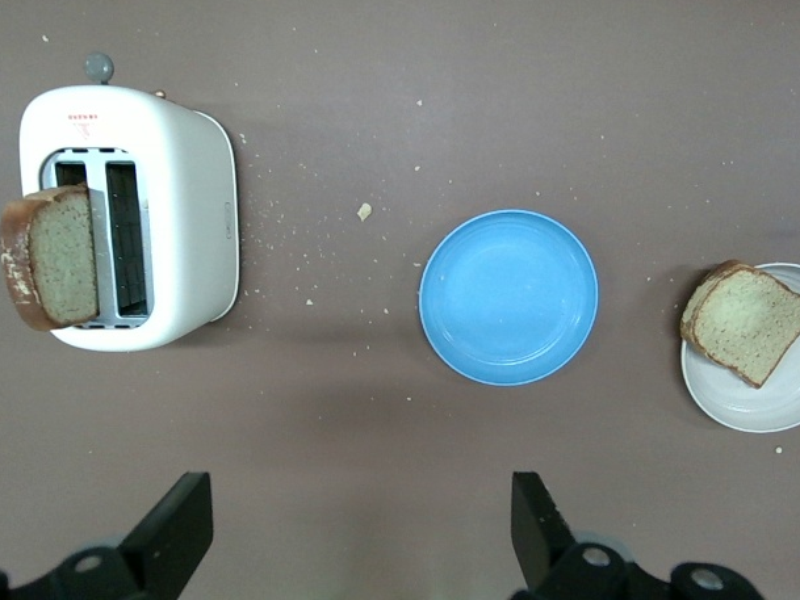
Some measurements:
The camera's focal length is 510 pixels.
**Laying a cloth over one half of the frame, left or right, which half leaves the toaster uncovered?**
Right.

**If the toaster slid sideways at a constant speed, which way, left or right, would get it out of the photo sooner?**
Left.

